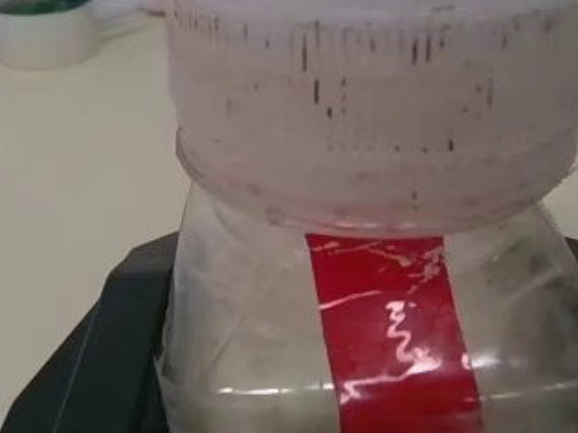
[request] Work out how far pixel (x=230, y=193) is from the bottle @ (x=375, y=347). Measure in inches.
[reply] about 0.7 inches
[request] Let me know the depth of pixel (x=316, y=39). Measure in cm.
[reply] about 5.4 centimetres
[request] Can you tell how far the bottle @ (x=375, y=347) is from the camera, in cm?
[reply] about 6.0 centimetres
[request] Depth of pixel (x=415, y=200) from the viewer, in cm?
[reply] about 5.9 centimetres
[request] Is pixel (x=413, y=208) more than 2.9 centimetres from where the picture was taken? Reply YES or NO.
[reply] YES
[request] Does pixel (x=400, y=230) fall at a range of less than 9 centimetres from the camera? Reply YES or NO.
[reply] YES
